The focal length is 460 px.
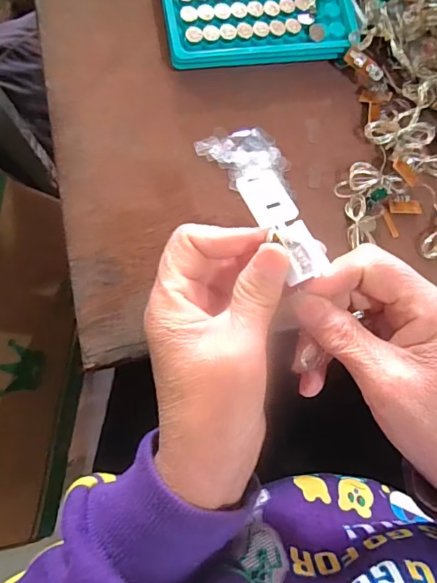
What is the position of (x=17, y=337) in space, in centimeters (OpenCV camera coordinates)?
(-23.6, 5.4, 55.8)

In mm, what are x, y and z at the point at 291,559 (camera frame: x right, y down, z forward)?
(41, 150, 255)

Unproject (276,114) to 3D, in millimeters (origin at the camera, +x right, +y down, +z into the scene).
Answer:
(42, -126, 324)

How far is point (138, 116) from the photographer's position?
0.314m

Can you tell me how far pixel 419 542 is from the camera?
0.240m

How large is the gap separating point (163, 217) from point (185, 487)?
17.3 cm

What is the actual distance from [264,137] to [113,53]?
0.398ft

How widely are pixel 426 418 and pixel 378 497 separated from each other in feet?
0.519

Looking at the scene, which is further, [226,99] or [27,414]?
[27,414]

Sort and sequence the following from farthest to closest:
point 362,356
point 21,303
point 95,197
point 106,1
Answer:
point 21,303 > point 106,1 > point 95,197 > point 362,356

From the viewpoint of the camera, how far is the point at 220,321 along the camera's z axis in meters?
0.204

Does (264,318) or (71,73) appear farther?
(71,73)

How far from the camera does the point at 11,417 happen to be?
55.0cm

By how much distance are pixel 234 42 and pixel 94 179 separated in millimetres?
133

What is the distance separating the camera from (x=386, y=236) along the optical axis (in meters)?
0.313

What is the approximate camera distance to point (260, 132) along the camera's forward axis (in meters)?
0.319

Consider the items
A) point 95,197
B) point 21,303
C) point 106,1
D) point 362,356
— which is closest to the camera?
point 362,356

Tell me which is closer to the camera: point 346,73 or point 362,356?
point 362,356

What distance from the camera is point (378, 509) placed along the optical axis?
0.310 m

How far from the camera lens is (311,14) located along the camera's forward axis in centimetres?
31.9

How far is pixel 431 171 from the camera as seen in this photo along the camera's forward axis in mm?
321

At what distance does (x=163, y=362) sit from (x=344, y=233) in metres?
0.168
